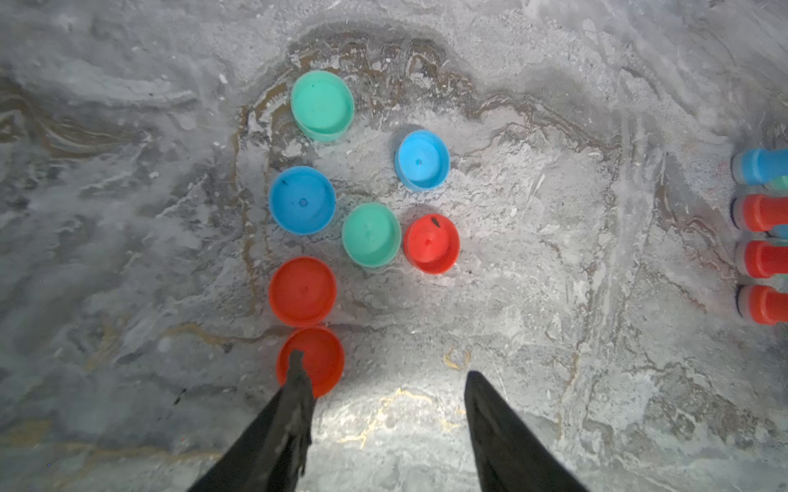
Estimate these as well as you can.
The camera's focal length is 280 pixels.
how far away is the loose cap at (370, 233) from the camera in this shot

Approx. 0.124 meters.

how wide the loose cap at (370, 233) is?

Approx. 0.027 meters.

